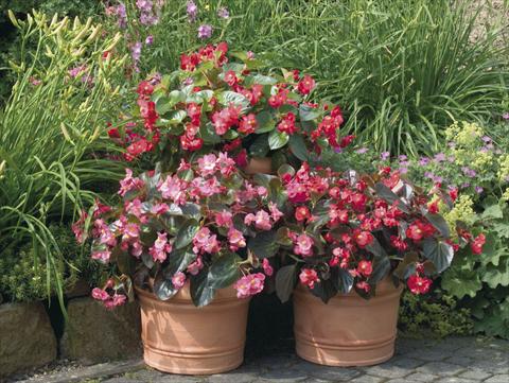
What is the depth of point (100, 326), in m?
4.023
